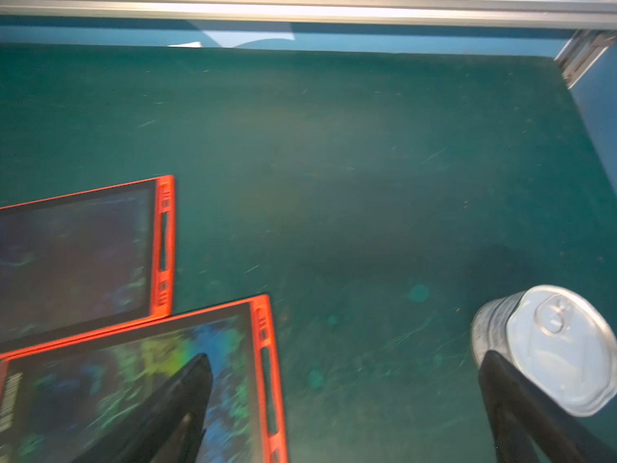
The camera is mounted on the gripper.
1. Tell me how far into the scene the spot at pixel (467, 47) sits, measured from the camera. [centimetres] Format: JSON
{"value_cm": 35.7}
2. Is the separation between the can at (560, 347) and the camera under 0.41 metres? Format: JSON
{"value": true}
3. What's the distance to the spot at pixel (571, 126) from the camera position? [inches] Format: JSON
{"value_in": 12.4}
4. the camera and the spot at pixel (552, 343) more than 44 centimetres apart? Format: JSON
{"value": false}
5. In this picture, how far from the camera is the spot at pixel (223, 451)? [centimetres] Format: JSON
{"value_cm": 23.4}
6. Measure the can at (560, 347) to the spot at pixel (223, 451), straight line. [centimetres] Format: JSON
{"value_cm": 26.5}
